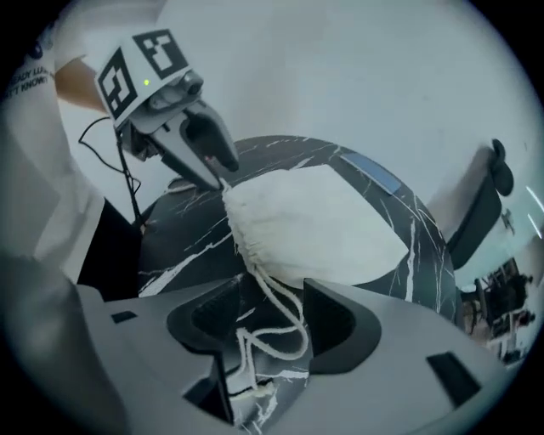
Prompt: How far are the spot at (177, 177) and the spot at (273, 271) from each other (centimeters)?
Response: approximately 29.9 centimeters

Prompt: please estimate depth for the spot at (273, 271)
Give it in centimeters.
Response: approximately 15.6 centimeters

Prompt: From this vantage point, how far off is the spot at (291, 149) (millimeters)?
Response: approximately 383 millimeters

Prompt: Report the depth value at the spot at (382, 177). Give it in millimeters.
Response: approximately 334 millimeters

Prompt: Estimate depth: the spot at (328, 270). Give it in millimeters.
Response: approximately 155 millimeters

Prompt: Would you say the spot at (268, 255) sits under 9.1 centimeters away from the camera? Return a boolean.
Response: false

